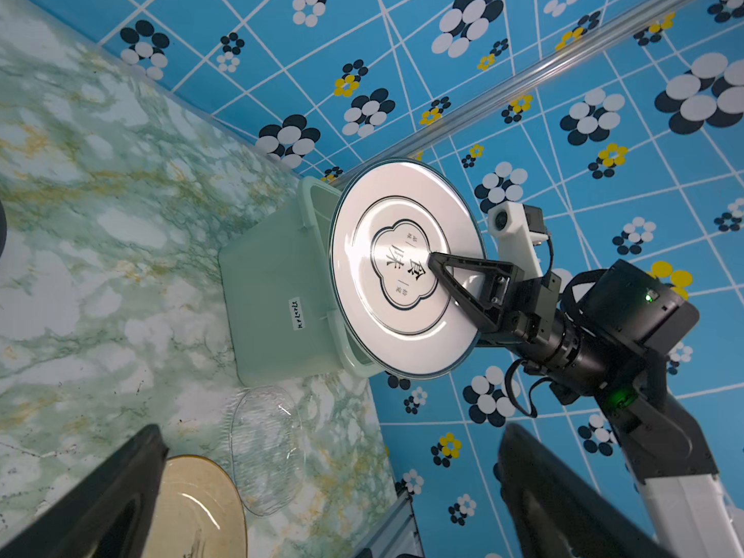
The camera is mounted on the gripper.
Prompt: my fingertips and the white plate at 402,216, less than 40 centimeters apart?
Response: yep

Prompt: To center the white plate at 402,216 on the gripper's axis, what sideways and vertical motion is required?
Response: 7.0 centimeters to the right / 3.2 centimeters down

